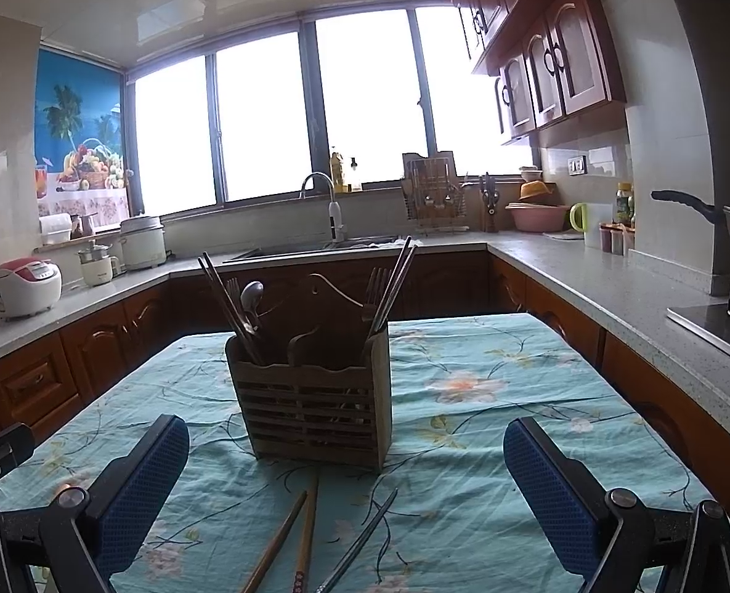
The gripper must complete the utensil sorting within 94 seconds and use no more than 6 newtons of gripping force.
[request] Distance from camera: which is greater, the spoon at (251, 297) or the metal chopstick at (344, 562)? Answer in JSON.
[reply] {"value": "spoon"}
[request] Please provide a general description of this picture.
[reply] The picture shows a kitchen with counters along its sides and a covered table in the foreground, on which a utensil holder and several loose chopsticks rest between two gripper jaws.
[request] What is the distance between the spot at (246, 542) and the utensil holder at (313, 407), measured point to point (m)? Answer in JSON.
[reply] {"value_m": 0.139}
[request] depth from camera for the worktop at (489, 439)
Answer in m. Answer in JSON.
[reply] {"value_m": 0.367}
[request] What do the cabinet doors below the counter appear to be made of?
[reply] Reddish-brown wood
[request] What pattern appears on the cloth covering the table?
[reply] The cloth has a pattern of flowers and thin branches.
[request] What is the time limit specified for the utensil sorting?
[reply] 94 seconds
